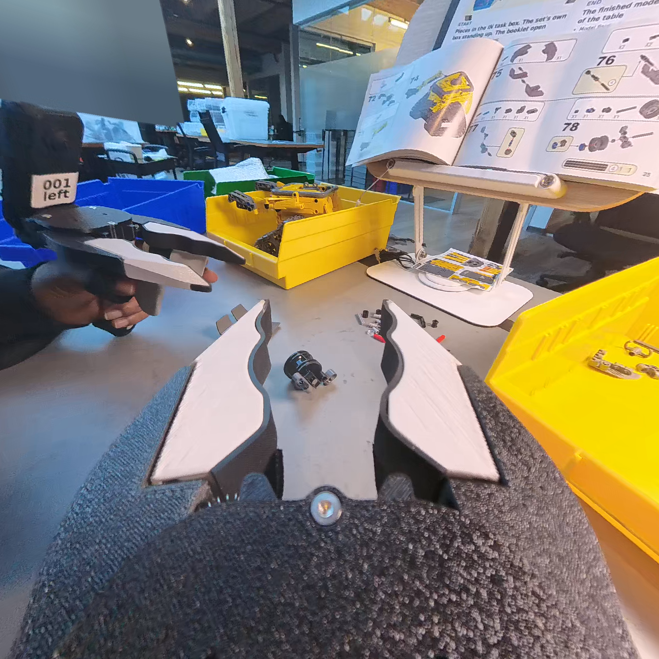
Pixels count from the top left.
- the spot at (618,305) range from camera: 0.270 m
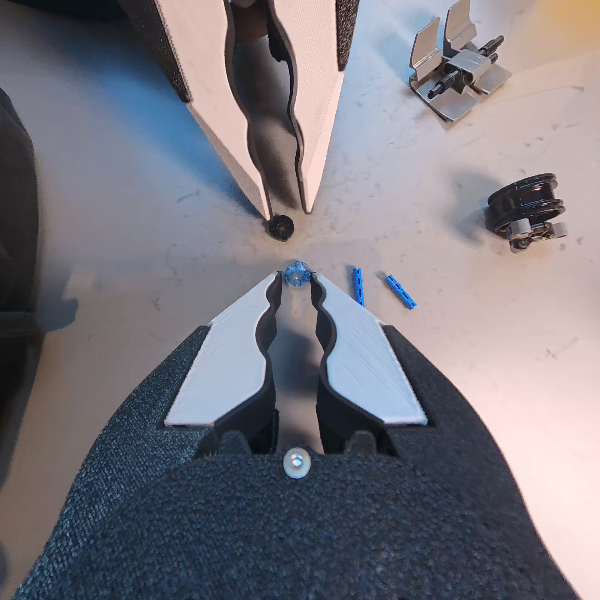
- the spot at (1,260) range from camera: 0.136 m
